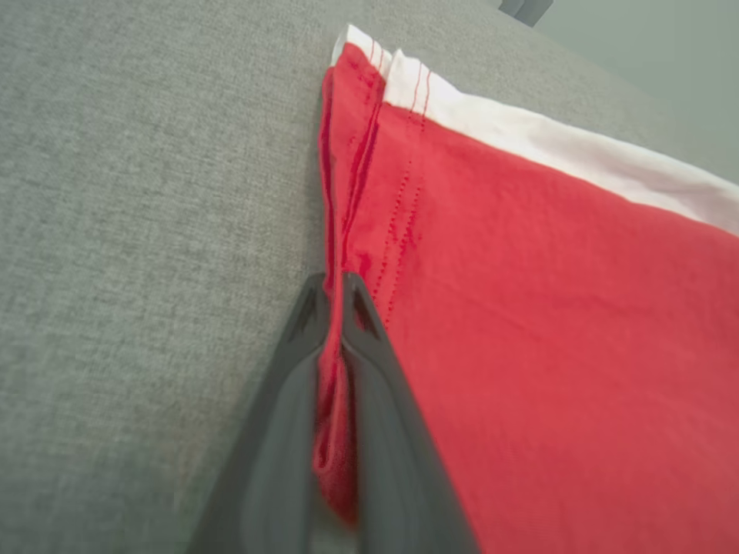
What is the distance between the camera and pixel <300, 155> (millimetres)? Answer in JSON.
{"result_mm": 120}

From the camera's point of view, how much farther is pixel <628, 439> than pixel <232, 375> (millimetres)? Answer in JSON.
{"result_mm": 32}

which one is more distant pixel <254, 185> or pixel <512, 74>
Answer in JSON.
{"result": "pixel <512, 74>"}

Which of pixel <393, 217> and pixel <396, 40> is at the greater distance from the camera? Answer in JSON.
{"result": "pixel <396, 40>"}

Work out how far pixel <396, 40> is from pixel <232, 375>. Measure in millimetres. Answer in JSON.
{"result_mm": 170}

